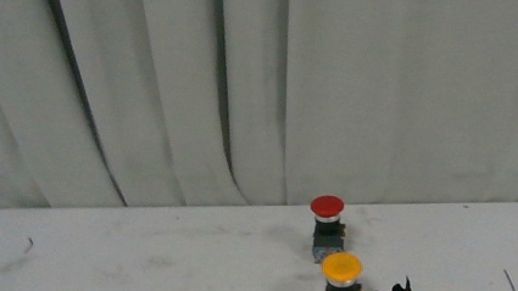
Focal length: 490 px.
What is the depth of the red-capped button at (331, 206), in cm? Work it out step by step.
True size ≈ 3.5 cm
Edge pixels: (311, 206), (343, 206)
Size in pixels = 343 - 311 = 32 px
Distance from the camera = focal length * true size / size in pixels = 490 * 3.5 / 32 = 53.6 cm
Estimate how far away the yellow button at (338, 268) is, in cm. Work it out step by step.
True size ≈ 3.6 cm
Edge pixels: (322, 268), (361, 268)
Size in pixels = 361 - 322 = 39 px
Distance from the camera = focal length * true size / size in pixels = 490 * 3.6 / 39 = 45.2 cm
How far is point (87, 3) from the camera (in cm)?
50.4
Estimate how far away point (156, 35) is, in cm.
51.5
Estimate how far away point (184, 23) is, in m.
0.507
